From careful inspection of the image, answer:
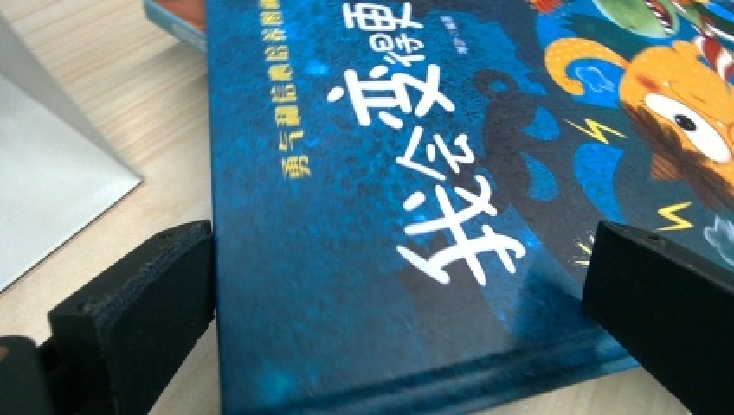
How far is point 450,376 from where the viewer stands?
0.076 meters

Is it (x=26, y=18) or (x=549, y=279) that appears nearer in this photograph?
(x=549, y=279)

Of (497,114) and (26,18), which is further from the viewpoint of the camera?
(26,18)

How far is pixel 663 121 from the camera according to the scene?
0.132 meters

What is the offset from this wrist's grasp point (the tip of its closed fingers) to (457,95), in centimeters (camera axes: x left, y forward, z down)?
(-1.9, 0.5, -4.3)

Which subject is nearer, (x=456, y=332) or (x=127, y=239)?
(x=456, y=332)

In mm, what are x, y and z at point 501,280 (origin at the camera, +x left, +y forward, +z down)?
(-31, 87, 17)

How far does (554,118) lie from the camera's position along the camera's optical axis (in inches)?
4.77

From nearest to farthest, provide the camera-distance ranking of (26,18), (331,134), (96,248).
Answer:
(331,134) < (96,248) < (26,18)

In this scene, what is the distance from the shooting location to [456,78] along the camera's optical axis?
124mm

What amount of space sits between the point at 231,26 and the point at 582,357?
13.7 cm

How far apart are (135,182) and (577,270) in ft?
0.489

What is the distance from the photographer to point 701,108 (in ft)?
0.470

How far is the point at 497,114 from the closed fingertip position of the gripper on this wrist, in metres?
0.048

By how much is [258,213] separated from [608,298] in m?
0.079

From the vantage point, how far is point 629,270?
0.244 feet

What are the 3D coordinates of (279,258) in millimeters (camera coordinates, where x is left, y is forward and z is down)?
(19, 82, 11)

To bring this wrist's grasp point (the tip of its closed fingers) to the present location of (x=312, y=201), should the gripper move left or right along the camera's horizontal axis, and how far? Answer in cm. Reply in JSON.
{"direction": "left", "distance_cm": 2.3}

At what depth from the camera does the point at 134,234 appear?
13.3 centimetres

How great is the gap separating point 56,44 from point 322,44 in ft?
0.446

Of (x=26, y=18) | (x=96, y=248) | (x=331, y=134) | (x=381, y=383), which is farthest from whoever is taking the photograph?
(x=26, y=18)

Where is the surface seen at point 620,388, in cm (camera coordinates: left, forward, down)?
(-9.1, 13.3, 6.5)

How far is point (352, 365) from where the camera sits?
0.073m

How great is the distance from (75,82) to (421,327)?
0.585 ft

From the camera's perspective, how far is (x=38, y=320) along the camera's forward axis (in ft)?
0.378

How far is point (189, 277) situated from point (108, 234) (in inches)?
3.21

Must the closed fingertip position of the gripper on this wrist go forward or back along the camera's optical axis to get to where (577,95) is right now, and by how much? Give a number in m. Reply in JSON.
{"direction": "forward", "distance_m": 0.018}
